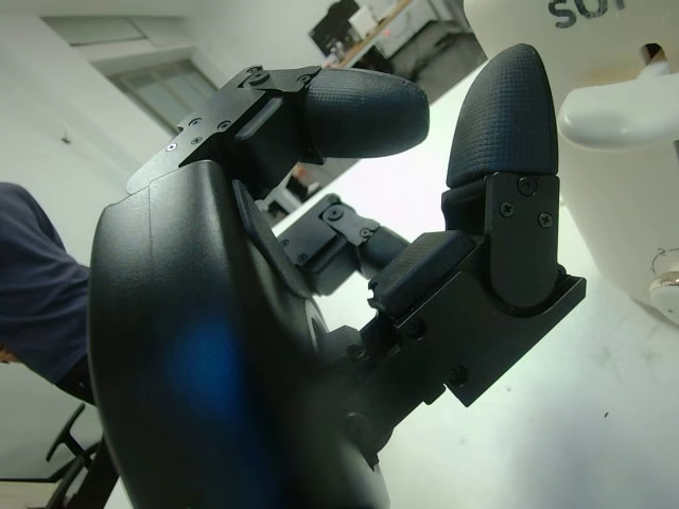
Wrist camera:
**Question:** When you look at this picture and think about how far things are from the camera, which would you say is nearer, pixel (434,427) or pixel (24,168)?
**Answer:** Pixel (434,427).

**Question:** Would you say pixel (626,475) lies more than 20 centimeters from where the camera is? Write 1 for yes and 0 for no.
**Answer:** 0

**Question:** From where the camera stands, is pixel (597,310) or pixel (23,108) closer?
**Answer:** Pixel (597,310).

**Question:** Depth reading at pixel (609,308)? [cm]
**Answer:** ~15.7 centimeters.

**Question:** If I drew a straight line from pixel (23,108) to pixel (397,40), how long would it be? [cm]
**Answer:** ~228.2 centimeters.

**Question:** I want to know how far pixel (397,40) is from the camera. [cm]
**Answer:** ~228.7 centimeters.

